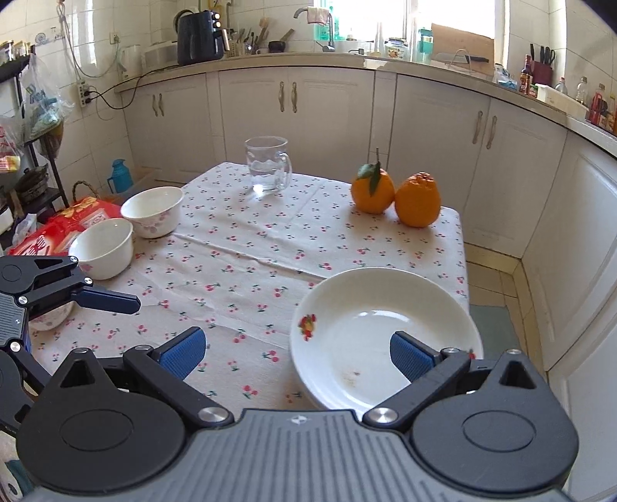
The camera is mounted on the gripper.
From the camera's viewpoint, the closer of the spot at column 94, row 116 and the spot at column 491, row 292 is the spot at column 491, row 292.
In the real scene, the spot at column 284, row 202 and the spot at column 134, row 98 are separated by 1638 mm, point to point.
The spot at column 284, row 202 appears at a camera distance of 514 mm.
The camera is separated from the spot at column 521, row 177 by 890 mm.
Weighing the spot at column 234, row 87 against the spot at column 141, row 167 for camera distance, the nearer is the spot at column 234, row 87.
